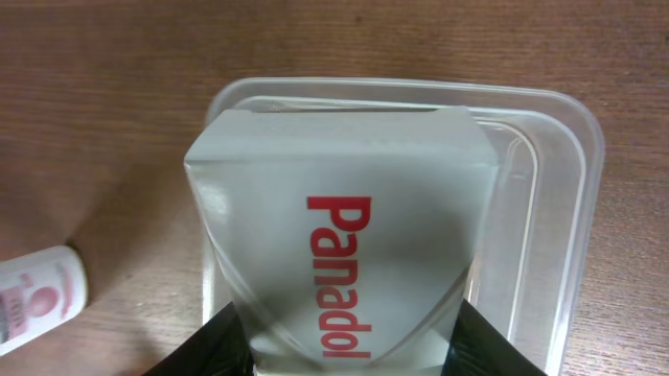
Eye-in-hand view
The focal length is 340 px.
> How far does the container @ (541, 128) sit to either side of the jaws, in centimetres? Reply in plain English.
Taken left-right from the claw, the container @ (541, 128) is located 11.9 centimetres right.
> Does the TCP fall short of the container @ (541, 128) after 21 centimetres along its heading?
No
